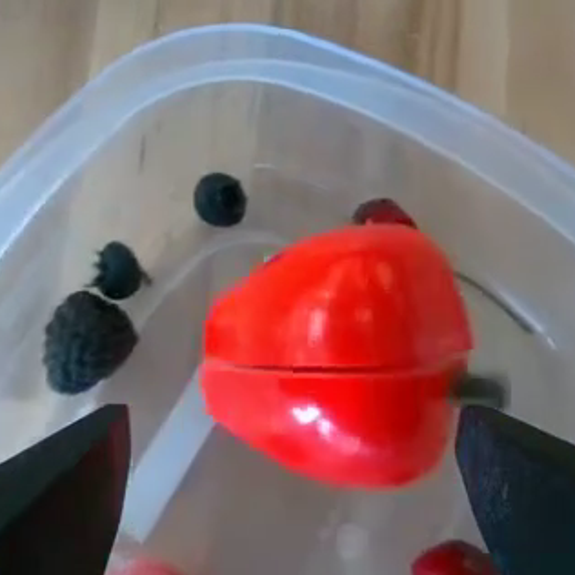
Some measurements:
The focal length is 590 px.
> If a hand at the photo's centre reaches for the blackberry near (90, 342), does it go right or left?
left
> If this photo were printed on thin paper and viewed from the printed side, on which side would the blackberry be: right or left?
left
